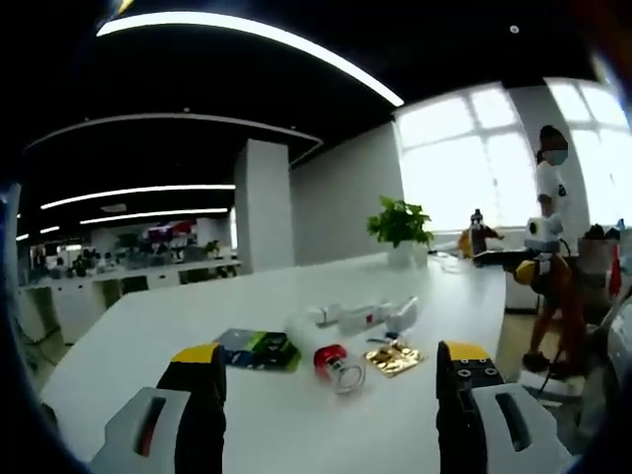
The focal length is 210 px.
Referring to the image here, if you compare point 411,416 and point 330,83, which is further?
point 330,83

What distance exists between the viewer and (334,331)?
1.164ft

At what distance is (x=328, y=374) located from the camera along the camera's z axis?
0.209 m

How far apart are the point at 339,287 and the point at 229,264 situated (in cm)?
208.3

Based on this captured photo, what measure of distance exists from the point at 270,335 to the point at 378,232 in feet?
3.095

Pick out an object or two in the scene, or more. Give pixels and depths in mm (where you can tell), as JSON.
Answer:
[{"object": "red-capped bottle", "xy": [331, 360], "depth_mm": 210}, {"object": "potted plant", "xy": [400, 228], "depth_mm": 1043}, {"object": "white table", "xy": [118, 336]}, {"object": "gold sachet", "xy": [393, 357], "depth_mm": 239}]

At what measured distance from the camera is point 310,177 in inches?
159.22

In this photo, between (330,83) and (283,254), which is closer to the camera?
(330,83)

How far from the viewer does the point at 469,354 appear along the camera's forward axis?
7.7 cm

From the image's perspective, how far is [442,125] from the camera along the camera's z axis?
6.729 feet

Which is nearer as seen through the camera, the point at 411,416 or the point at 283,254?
the point at 411,416

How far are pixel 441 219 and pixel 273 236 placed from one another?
2380 millimetres

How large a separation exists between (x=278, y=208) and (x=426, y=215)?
8.309 feet

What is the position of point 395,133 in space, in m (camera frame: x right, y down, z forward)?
(0.982, -1.650, 2.563)

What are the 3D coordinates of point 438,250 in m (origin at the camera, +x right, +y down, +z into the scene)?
(0.879, 0.008, 1.484)

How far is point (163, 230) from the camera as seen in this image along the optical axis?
3.946 meters

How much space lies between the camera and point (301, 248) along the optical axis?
4.417m

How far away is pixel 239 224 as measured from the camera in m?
3.139
